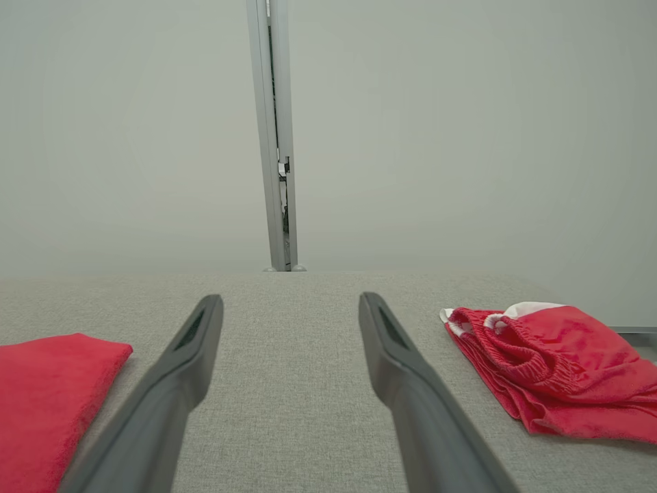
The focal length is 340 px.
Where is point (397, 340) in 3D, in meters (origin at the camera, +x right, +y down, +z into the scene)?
(0.018, 0.025, 0.091)

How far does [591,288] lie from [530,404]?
770mm

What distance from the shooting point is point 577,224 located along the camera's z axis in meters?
0.818

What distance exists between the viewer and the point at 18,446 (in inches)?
7.68

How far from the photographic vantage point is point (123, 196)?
2.463 ft

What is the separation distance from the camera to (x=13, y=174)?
0.717 metres

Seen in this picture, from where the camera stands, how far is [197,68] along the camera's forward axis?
26.55 inches

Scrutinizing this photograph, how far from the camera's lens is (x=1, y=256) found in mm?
788

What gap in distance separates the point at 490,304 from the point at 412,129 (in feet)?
1.416

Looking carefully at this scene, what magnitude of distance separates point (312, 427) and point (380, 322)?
20.3 cm

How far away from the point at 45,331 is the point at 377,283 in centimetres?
43.2

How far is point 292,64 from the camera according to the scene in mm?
687

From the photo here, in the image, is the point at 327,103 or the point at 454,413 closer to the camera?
the point at 454,413

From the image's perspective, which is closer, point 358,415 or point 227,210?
point 358,415

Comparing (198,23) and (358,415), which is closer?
(358,415)

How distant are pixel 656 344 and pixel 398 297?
928 mm

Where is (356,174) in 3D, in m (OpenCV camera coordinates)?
(0.057, -0.156, 0.766)

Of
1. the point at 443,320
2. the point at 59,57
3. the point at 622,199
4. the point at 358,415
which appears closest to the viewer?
the point at 358,415

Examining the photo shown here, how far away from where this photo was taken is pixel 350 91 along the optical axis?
0.709 meters

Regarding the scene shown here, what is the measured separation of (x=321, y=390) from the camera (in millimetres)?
288

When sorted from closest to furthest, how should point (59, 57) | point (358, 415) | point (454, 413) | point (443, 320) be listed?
point (454, 413) < point (358, 415) < point (443, 320) < point (59, 57)

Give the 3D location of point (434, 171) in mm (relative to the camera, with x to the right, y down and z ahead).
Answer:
(221, -158, 768)

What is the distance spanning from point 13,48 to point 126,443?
956mm
